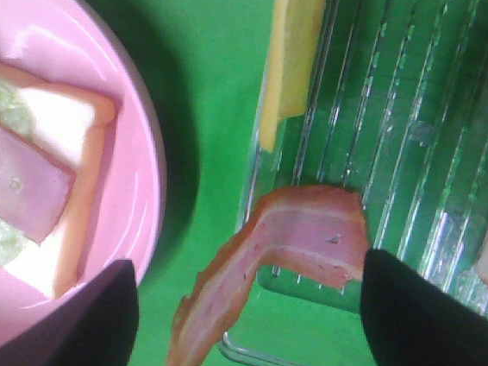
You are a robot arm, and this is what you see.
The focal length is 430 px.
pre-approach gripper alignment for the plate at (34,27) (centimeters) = left by 10.0, up by 6.3
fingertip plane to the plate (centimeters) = 12.5
